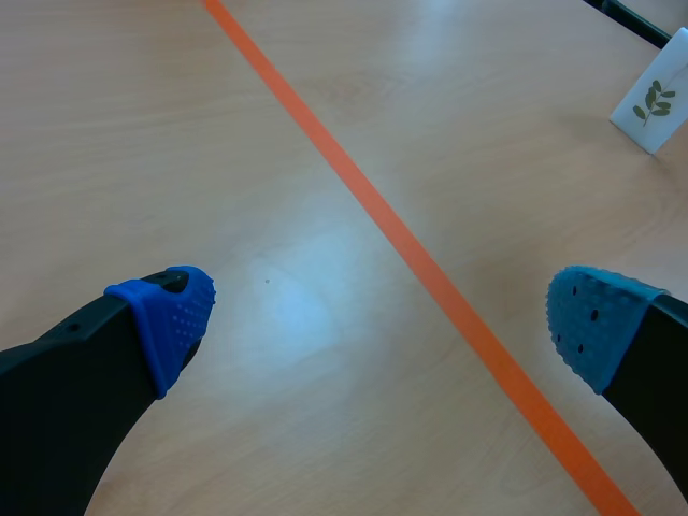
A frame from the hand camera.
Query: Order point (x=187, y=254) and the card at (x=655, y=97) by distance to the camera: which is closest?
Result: Point (x=187, y=254).
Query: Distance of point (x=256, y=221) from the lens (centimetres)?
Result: 27.6 centimetres.
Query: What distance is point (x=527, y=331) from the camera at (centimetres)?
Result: 26.7 centimetres.
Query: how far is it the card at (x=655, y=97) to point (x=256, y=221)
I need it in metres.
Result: 0.383 metres.
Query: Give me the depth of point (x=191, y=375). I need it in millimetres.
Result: 214 millimetres.
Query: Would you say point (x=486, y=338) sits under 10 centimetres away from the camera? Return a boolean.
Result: False
